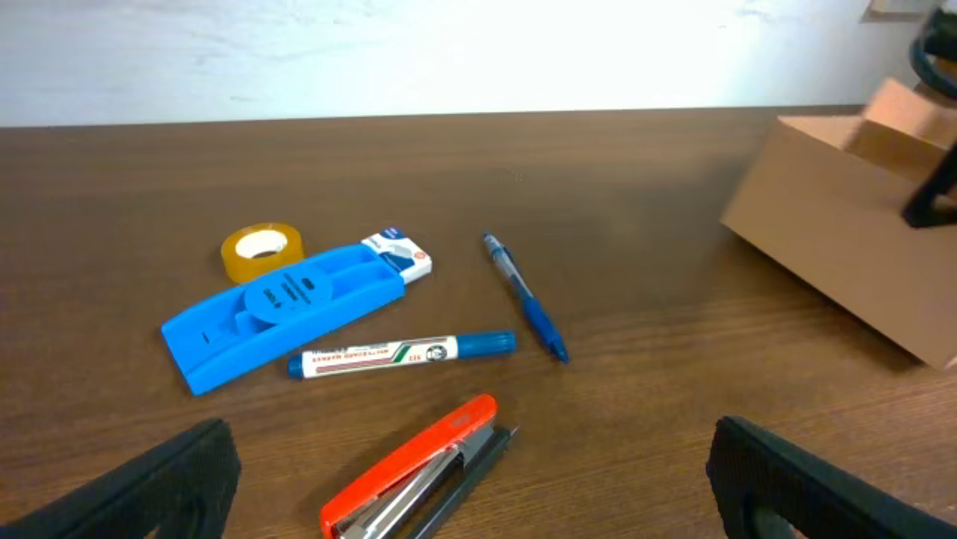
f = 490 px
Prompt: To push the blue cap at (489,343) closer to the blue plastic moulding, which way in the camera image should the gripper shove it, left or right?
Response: left

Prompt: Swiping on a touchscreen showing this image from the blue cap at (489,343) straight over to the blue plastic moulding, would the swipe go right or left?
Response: left

